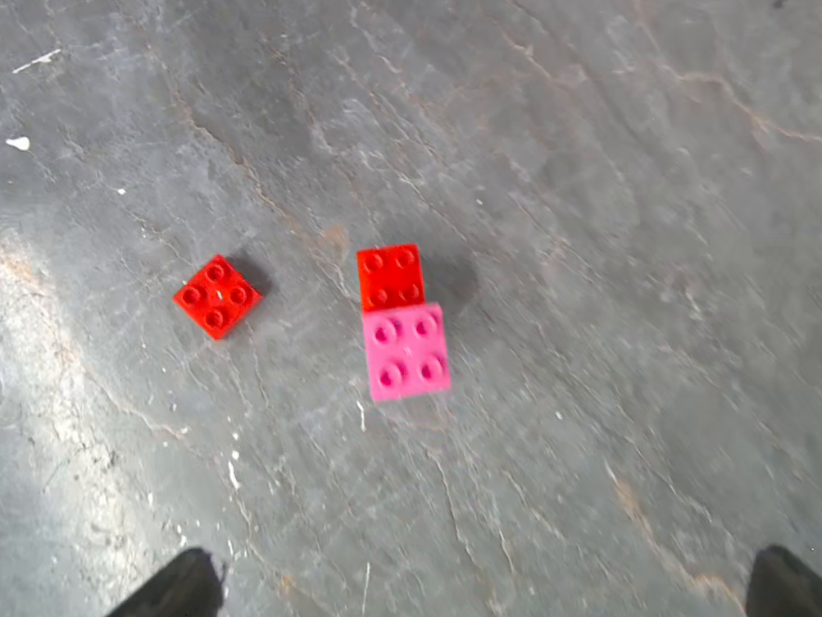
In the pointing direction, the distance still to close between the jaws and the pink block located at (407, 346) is 11.8 centimeters.
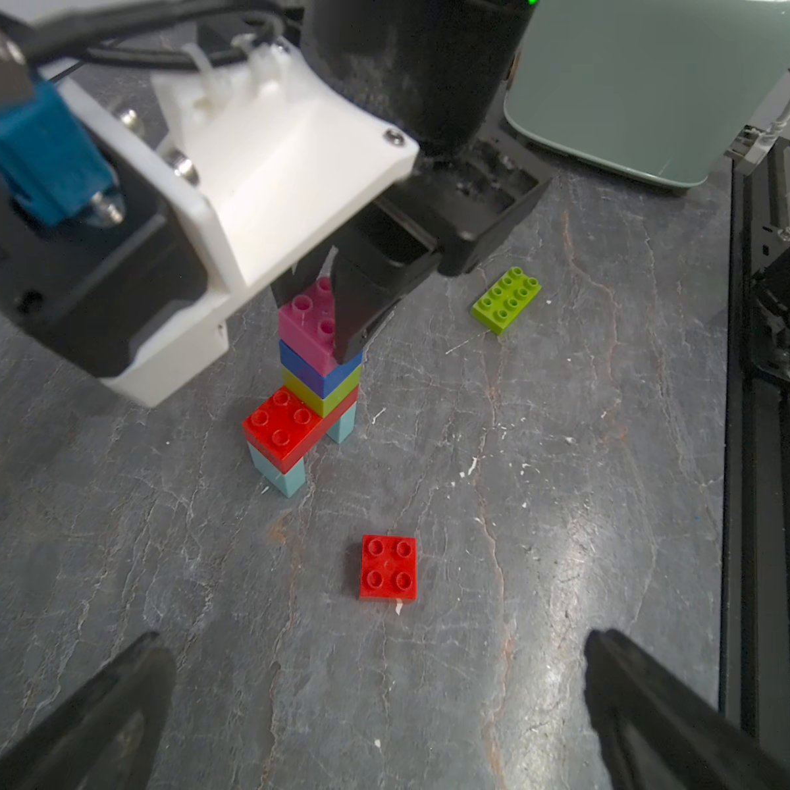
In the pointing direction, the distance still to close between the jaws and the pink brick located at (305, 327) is 13.0 centimeters.
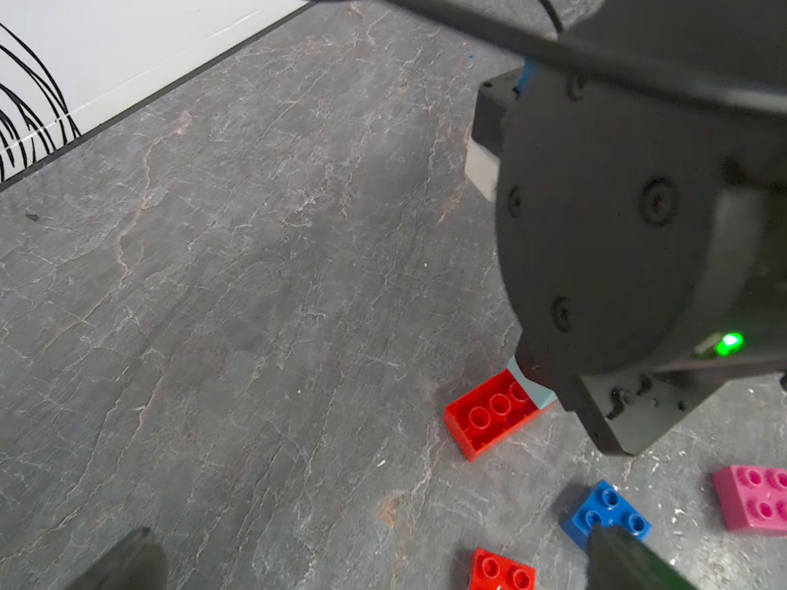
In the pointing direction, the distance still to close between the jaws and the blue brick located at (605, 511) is 11.1 centimeters.
